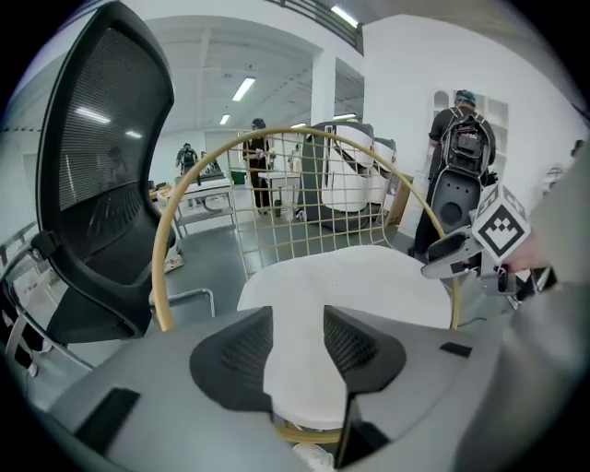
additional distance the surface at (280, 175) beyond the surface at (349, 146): 0.8 m.
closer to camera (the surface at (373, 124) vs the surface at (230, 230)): The surface at (230, 230).
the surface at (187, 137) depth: 4.0 m.
